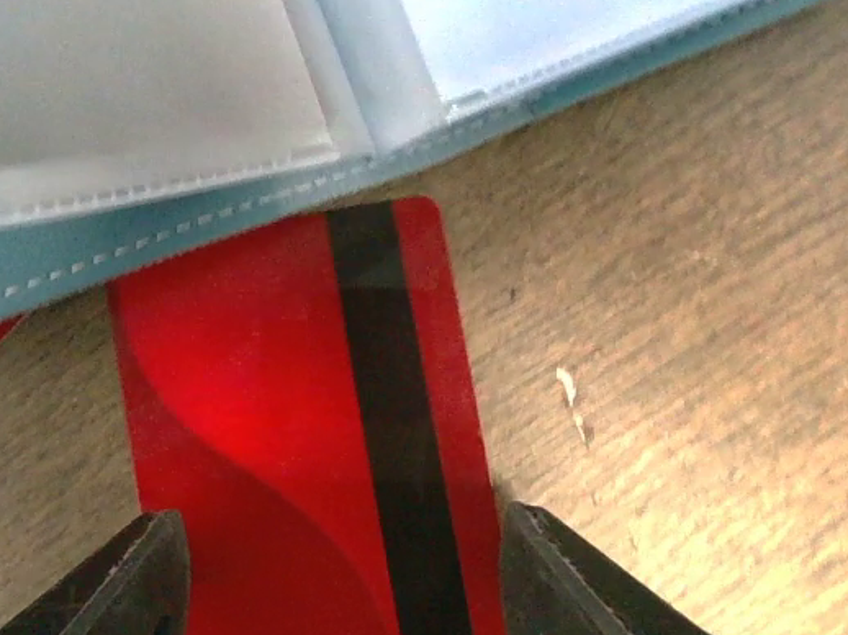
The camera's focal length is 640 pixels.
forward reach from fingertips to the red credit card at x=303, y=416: 0.5 inches
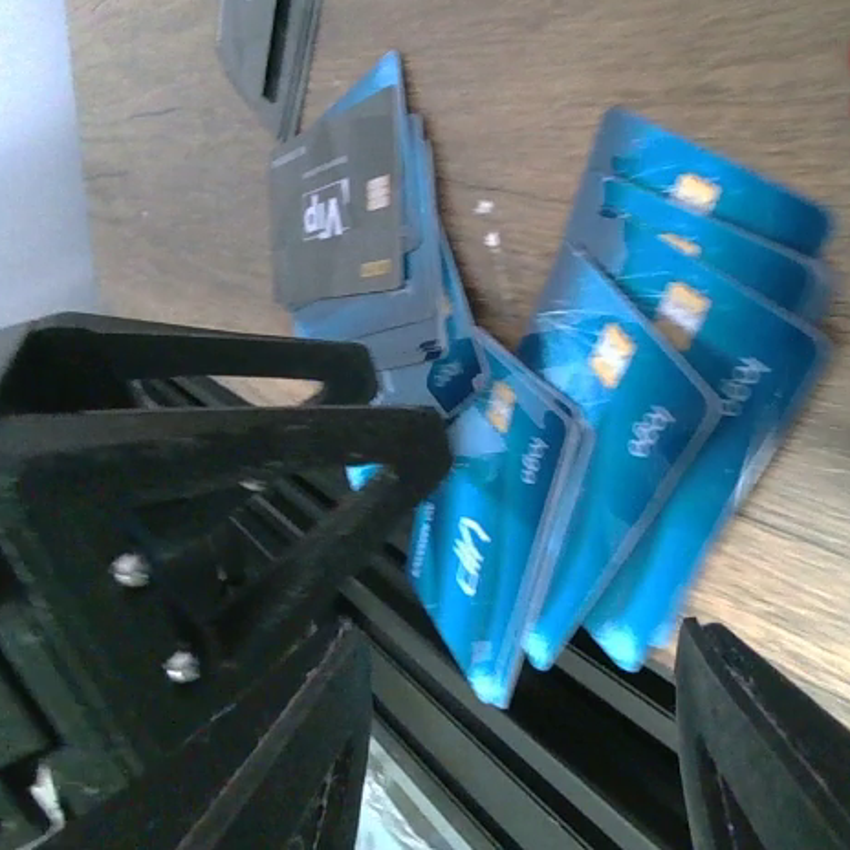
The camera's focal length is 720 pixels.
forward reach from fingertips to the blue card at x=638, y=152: 2.9 inches
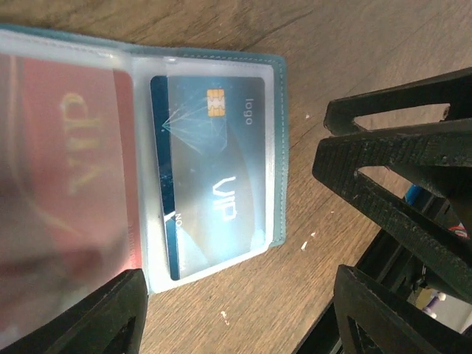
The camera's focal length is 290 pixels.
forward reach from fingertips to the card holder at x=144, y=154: 1.1 inches
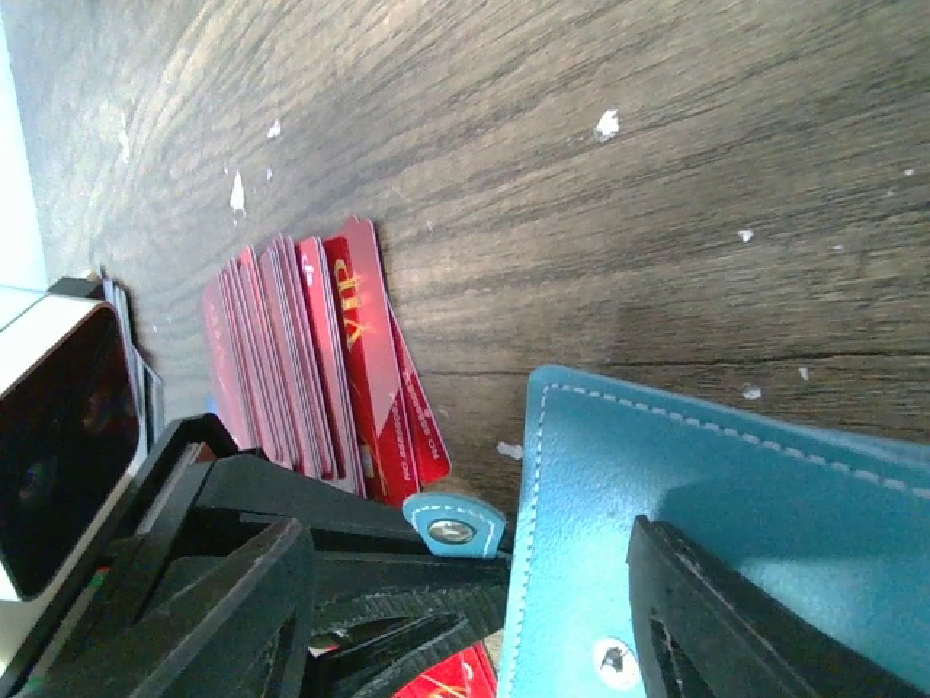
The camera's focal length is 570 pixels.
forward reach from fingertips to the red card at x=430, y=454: 2.6 inches
